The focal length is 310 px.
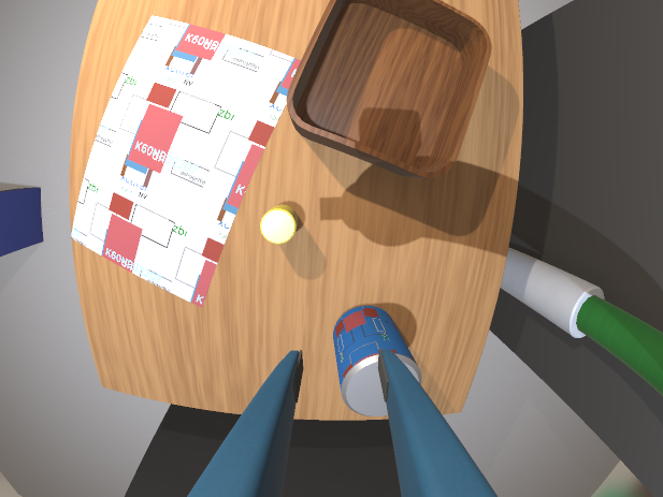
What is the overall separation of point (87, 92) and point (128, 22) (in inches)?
3.99

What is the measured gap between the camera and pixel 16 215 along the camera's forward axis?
0.934 meters

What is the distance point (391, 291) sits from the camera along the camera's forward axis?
347 millimetres

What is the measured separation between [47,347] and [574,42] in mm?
2651

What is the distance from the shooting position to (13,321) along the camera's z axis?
1.241 m

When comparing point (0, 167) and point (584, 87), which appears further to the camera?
point (0, 167)

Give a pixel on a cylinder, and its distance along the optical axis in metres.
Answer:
[278,224], 0.278 metres

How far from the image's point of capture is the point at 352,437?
2.037ft

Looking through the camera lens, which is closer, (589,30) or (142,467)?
(589,30)

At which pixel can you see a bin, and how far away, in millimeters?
(391,81), 291 millimeters

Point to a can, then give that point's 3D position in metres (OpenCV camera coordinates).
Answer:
(361,356), at (0.025, 0.092, 0.251)

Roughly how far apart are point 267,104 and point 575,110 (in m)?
0.565

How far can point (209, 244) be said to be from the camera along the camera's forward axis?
12.64 inches

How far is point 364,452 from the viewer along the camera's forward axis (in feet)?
1.888

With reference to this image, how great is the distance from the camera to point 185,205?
0.309 metres

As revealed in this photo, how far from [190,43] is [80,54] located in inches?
58.73

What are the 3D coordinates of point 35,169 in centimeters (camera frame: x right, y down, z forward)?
(-156.0, -42.5, 106.7)

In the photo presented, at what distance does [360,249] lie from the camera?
33.3cm

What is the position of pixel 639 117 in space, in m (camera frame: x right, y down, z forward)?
(0.477, -0.206, 0.277)
